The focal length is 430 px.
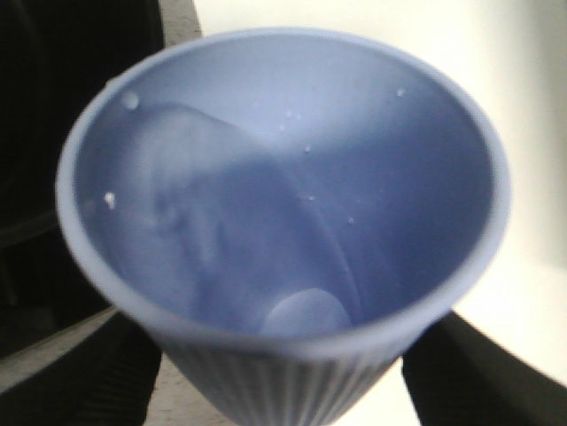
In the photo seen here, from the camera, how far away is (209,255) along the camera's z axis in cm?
13.5

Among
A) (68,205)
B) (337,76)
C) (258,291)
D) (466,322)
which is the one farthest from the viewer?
(258,291)

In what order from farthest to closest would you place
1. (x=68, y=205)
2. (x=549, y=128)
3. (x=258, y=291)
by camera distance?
(x=549, y=128)
(x=258, y=291)
(x=68, y=205)

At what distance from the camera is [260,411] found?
8.8 centimetres

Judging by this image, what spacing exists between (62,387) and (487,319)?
361mm

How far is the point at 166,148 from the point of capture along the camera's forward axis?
0.107 m

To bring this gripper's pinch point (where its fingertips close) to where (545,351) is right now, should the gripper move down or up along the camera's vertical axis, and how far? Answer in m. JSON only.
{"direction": "down", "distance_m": 0.084}

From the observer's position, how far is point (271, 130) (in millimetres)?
129

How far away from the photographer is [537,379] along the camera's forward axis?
7.4 cm

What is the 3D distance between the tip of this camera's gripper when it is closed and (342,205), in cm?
4.1

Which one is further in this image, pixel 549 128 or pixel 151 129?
pixel 549 128

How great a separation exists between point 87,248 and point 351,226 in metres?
0.089

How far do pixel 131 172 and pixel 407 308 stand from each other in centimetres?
6.6

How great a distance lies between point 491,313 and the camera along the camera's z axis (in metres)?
0.360

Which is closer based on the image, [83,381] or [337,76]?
[83,381]

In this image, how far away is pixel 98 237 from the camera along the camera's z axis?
77mm

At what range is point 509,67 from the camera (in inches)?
11.87

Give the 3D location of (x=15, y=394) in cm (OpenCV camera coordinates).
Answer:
(-4.3, 3.0, 6.9)

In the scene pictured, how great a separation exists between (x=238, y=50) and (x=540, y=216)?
290mm

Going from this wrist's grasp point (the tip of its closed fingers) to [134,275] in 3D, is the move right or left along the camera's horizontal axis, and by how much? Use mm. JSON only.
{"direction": "left", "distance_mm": 34}

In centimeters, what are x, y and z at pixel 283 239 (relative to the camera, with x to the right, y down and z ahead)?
(-0.1, 1.2, 14.9)

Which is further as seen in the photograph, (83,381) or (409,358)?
(409,358)

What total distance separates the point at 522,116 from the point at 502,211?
273mm

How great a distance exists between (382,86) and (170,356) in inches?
3.31

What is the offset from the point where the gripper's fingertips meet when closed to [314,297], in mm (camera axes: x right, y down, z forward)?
(10, 4, 48)

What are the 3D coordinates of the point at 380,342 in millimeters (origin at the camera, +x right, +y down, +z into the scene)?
(13, 19, 59)

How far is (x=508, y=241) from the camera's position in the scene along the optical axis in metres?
0.336
